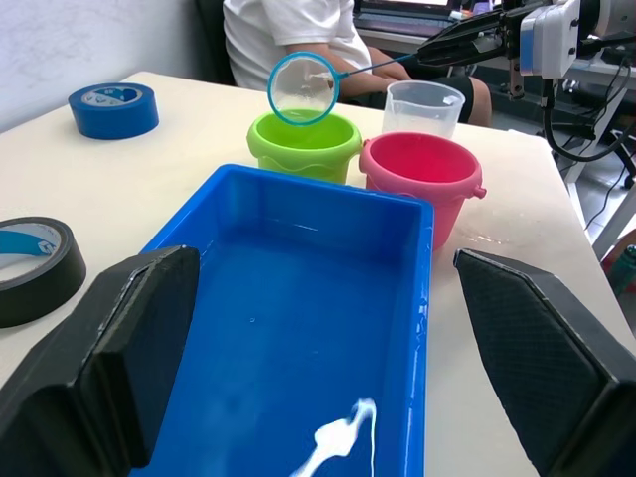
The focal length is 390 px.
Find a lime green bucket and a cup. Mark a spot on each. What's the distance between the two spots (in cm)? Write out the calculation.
Lime green bucket: at (316, 151), depth ≈ 34.8 cm
Cup: at (438, 104), depth ≈ 38.1 cm
Gap across the image ≈ 13.1 cm
Depth gap = 38.1 - 34.8 = 3.3 cm
Total distance = √(gap across the image² + depth gap²) = √(13.1² + 3.3²) = 13.5 cm
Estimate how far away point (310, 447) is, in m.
0.21
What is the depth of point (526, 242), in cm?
40.5
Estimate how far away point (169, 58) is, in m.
0.84
